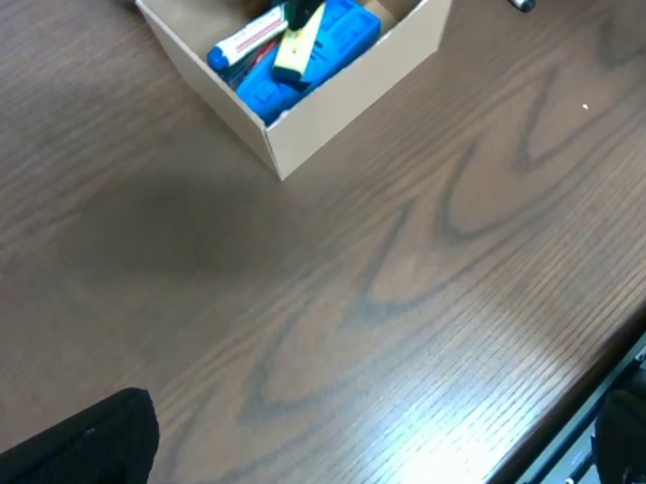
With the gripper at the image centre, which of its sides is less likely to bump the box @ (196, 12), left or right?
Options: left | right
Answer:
right
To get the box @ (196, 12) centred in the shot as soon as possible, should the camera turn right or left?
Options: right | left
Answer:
left
